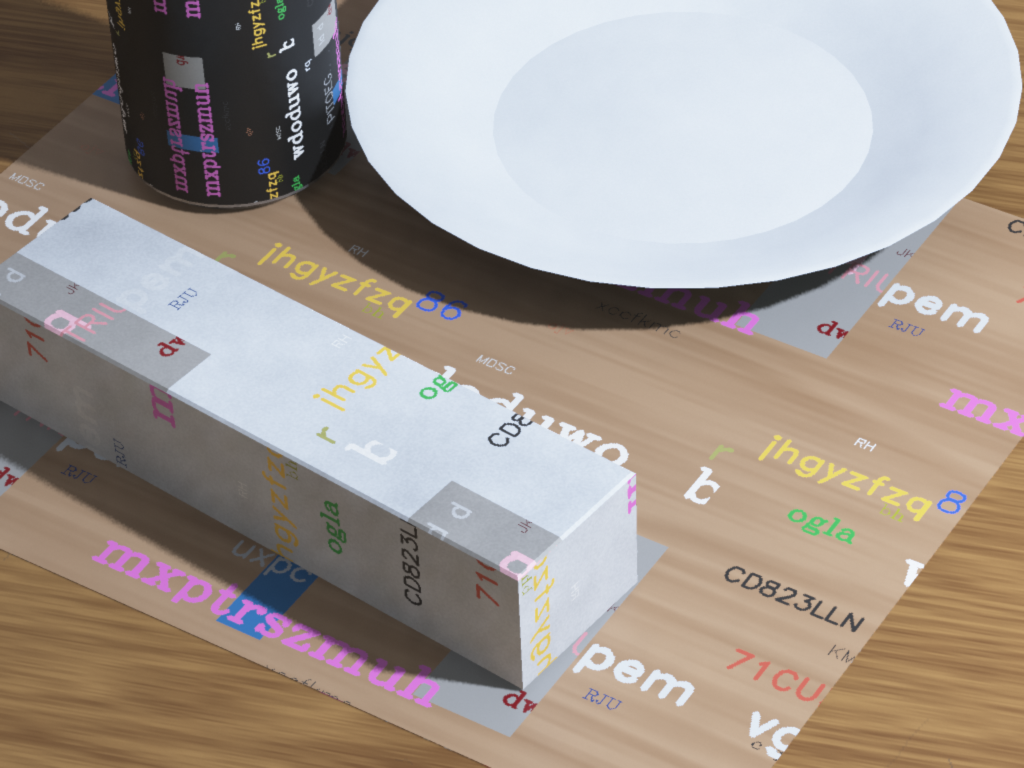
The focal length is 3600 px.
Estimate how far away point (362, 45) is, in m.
1.076
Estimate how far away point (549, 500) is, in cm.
90.2
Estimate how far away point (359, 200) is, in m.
1.058
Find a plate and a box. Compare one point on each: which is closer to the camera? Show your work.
Plate: at (683, 127), depth ≈ 107.3 cm
Box: at (316, 441), depth ≈ 92.1 cm
Comparison: 92.1 < 107.3
Closer to the camera: box
